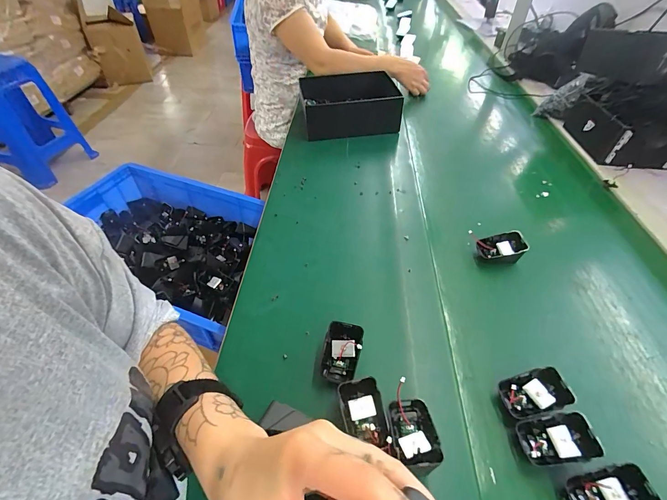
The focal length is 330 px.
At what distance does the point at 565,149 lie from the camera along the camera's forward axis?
32.76 inches

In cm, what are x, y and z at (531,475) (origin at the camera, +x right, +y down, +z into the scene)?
(20.5, 23.4, 34.4)

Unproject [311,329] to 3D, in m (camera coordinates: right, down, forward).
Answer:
(-0.030, 0.108, 0.454)

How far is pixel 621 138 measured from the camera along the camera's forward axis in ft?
2.355

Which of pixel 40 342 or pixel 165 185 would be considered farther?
pixel 165 185

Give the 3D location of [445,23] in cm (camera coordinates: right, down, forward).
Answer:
(68.5, -137.7, 202.1)

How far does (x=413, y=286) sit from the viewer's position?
1.646 feet

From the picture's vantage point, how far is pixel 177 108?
251.0cm

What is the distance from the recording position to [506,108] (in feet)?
3.526

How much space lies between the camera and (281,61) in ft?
3.511

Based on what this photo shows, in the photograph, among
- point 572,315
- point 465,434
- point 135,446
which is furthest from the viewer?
point 572,315

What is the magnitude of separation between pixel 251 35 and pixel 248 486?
1.199m

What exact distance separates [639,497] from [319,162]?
2.234 feet

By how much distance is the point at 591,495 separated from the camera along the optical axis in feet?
1.051

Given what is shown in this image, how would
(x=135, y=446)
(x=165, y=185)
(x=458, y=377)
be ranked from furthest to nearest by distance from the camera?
(x=165, y=185) > (x=458, y=377) > (x=135, y=446)

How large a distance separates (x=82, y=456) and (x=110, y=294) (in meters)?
0.121

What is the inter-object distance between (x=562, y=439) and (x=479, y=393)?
0.087 meters

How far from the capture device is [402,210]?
2.055 ft

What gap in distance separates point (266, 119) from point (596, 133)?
1003mm

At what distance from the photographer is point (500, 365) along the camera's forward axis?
42.9 centimetres

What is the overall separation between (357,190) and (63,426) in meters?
0.570

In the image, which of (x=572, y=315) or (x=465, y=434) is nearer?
(x=465, y=434)

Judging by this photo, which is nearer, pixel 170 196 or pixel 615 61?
pixel 615 61
